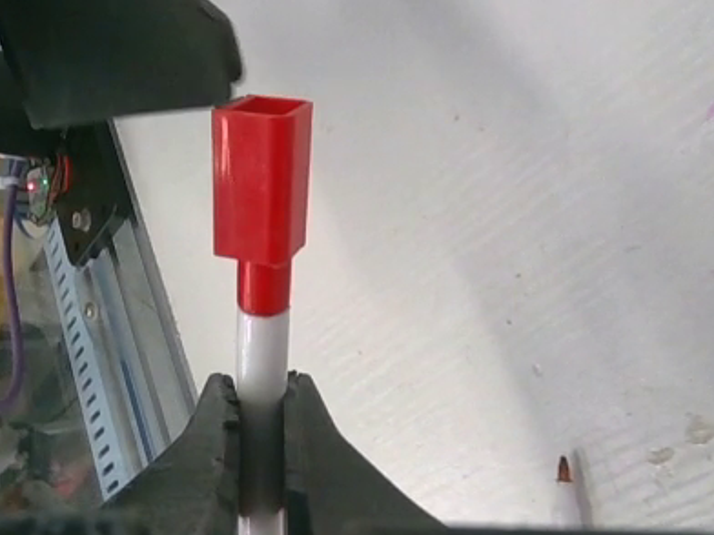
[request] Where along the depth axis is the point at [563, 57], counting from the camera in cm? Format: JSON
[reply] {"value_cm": 22.4}
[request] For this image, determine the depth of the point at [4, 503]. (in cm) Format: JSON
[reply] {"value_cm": 53.2}
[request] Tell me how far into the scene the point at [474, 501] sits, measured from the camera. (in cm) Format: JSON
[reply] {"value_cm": 23.7}
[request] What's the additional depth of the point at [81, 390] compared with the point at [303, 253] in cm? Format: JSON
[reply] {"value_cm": 13.6}
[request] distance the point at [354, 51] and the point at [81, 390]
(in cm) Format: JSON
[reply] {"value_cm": 28.1}
